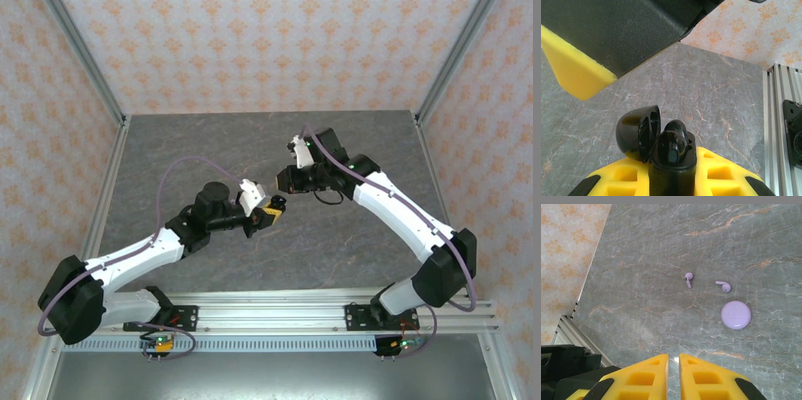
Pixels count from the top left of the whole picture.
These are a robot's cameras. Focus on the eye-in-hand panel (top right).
> does the camera sit more than 10 cm from the black case near [672, 177]
[A] Yes [B] No
B
> Need depth of pixel [555, 67] from the camera.
[A] 4.8 cm [B] 7.2 cm [C] 3.1 cm [D] 2.1 cm
B
> Pixel [727, 100] and the black case near [672, 177]: distance?
[A] 70.0 cm [B] 40.1 cm
B
> What's the z-distance of pixel [558, 122] from the camera?
[A] 33.1 cm [B] 22.4 cm
A
